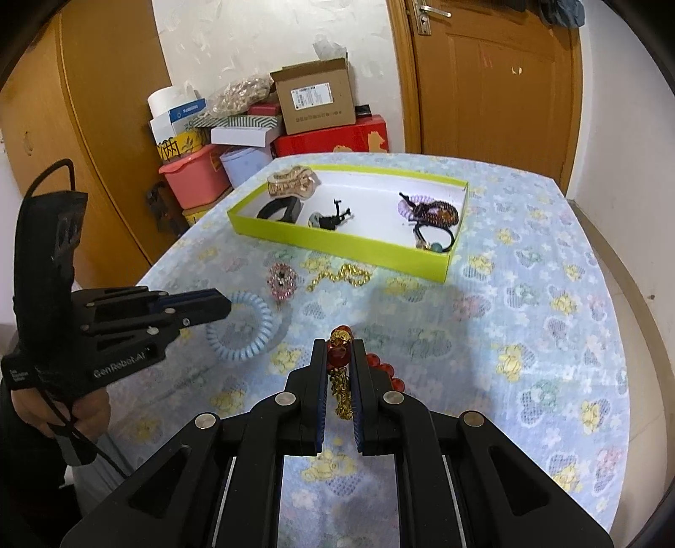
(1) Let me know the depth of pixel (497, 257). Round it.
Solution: 22 centimetres
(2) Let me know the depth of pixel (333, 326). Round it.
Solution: 20 centimetres
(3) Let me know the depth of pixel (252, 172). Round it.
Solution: 80 centimetres
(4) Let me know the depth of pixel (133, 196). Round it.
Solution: 66 centimetres
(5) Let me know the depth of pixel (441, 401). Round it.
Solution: 15 centimetres
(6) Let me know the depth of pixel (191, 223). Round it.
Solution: 89 centimetres
